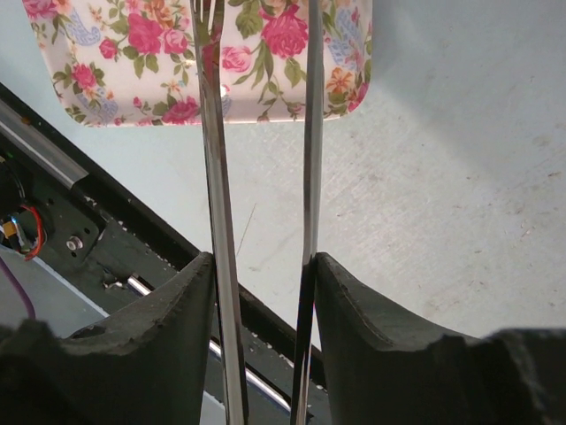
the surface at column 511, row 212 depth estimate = 9.2 in
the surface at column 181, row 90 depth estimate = 9.7 in
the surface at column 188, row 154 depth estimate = 10.7 in
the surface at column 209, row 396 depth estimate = 16.0 in
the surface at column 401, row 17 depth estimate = 7.8 in
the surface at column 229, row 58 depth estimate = 9.0 in
